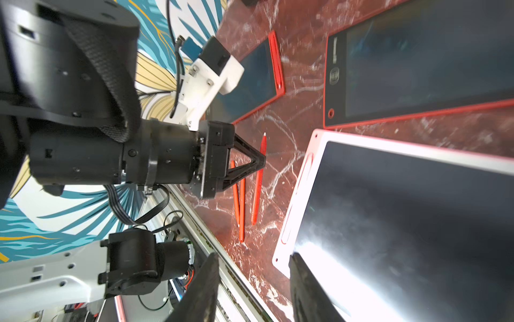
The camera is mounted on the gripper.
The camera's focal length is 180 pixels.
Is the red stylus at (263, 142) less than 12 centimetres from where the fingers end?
No
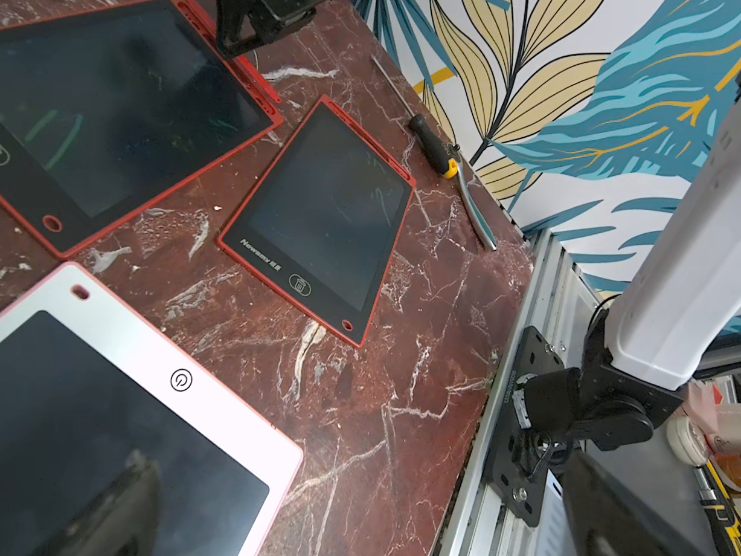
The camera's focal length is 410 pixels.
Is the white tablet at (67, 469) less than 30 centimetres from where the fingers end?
Yes
